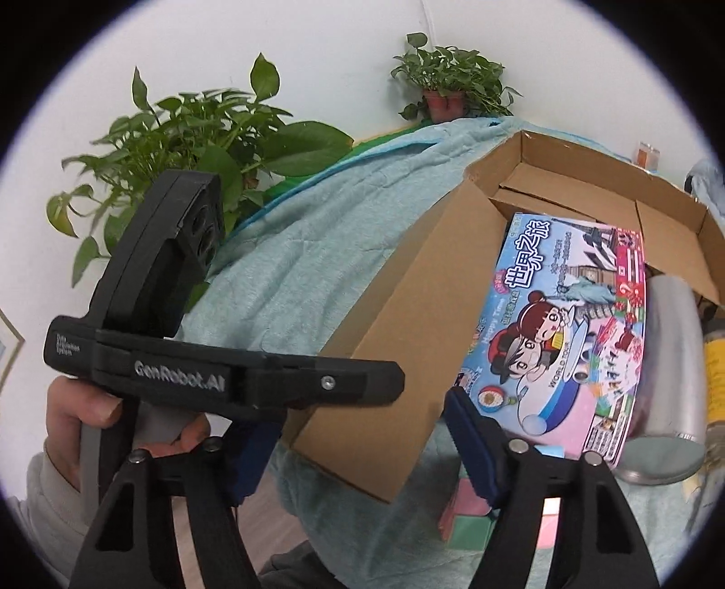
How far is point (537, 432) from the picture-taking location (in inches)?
4.16

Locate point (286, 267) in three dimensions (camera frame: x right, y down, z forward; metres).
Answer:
(-0.081, -0.041, 0.261)

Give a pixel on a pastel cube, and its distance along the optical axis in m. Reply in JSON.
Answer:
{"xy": [466, 512], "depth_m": 0.086}

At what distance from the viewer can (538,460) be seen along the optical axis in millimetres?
61

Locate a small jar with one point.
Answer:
(646, 153)

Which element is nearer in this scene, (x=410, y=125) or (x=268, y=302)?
(x=268, y=302)

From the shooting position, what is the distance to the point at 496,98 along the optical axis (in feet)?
2.214

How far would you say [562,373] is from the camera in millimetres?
114

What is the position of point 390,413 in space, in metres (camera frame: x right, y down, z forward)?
(0.009, 0.043, 0.108)

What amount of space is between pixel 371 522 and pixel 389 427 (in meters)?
0.065

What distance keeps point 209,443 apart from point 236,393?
21mm

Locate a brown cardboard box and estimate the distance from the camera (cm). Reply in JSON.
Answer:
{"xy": [567, 189], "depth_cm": 35.0}

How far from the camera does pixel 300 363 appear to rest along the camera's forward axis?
83mm

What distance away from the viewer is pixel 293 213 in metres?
0.313

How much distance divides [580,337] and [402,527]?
0.459 feet

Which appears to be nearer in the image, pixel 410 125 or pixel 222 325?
pixel 222 325

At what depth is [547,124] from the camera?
2.182ft

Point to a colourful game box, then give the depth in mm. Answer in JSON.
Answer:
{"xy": [567, 335], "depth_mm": 123}

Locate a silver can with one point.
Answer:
[671, 371]

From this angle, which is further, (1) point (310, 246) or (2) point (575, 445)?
(1) point (310, 246)

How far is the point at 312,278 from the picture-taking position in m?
0.251

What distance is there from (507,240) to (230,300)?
0.252 metres

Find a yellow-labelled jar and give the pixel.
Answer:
(717, 362)
